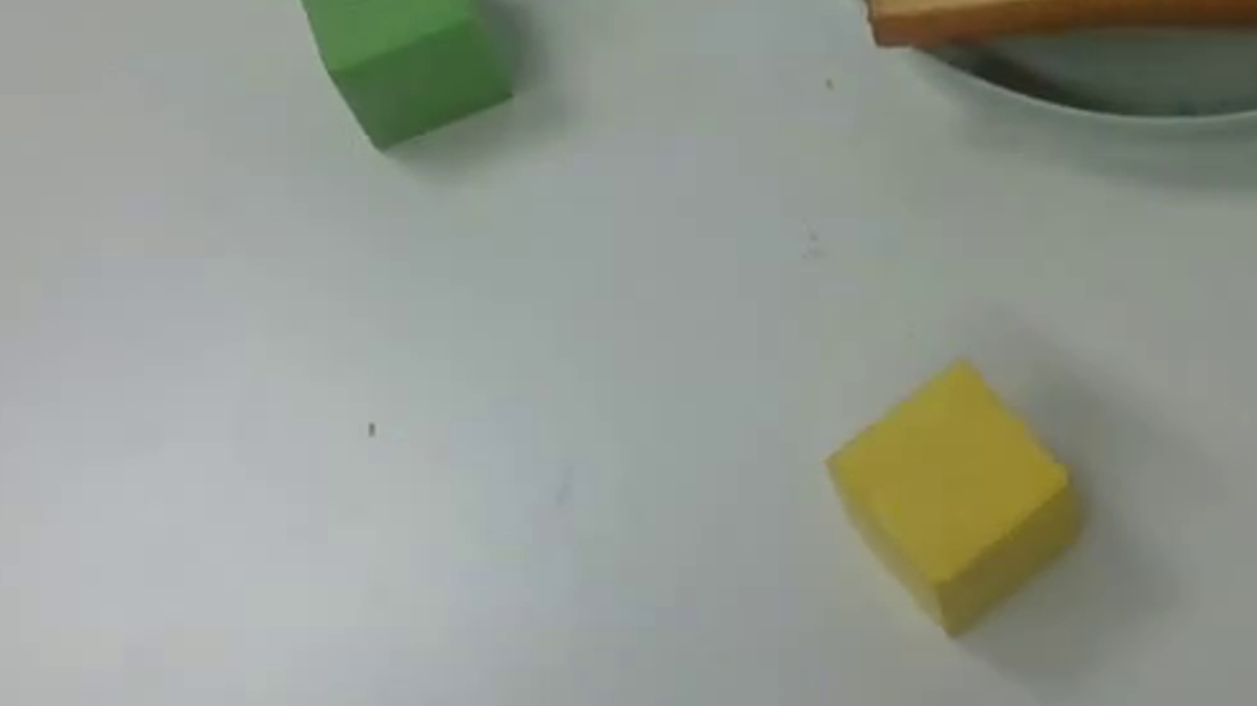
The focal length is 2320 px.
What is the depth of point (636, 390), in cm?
50.9
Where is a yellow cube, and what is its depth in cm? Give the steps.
Location: (961, 505)
Opposite edges: (889, 412), (1025, 578)
Size in pixels = √((1025 - 889)² + (578 - 412)²) = 215 px
Physical size ≈ 4.3 cm
Distance = focal length · physical size / size in pixels = 2320 · 4.3 / 215 = 46.4 cm
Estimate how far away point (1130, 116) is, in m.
0.497
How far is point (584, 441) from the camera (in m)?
0.506
